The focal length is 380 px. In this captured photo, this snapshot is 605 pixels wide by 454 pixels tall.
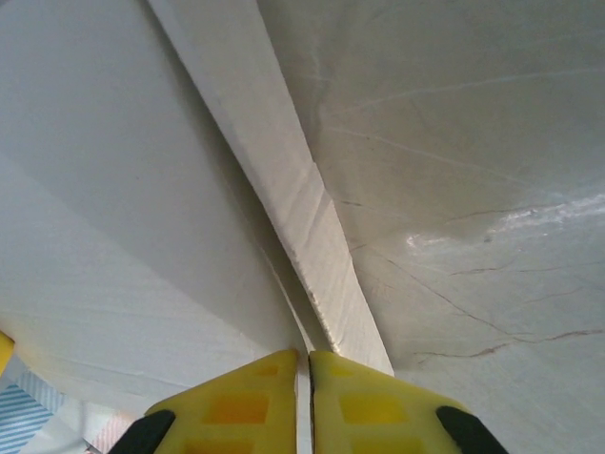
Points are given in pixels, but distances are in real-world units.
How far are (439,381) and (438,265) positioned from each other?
5.3 centimetres

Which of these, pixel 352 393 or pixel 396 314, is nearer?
pixel 352 393

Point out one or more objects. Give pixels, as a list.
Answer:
- paper box (142,189)

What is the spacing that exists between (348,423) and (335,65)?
2.70 inches

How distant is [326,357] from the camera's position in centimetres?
8.4

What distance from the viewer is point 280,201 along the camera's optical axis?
0.289 ft

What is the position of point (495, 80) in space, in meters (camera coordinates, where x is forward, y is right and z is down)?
(0.069, 0.036, -0.027)

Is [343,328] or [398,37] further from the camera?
[343,328]

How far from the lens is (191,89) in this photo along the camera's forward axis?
9.0 centimetres

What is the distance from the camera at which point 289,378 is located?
0.244 feet

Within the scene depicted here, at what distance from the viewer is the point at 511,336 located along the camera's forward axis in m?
0.103

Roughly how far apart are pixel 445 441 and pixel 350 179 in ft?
0.196

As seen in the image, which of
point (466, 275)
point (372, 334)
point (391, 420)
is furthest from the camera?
point (372, 334)

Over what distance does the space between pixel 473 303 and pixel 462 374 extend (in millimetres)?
33

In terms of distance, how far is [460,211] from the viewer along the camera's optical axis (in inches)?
3.44

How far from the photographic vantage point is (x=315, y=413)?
0.205 feet

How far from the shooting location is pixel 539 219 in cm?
8.1

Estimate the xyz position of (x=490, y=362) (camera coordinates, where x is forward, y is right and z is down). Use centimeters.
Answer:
(11.3, 5.7, 4.1)
